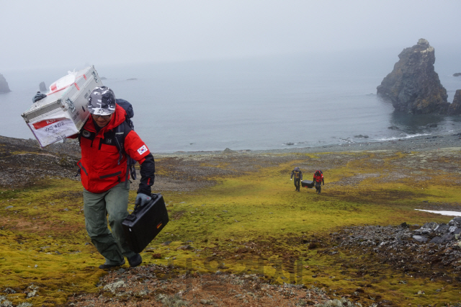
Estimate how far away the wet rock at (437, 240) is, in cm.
797.7
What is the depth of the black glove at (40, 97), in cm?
539.5
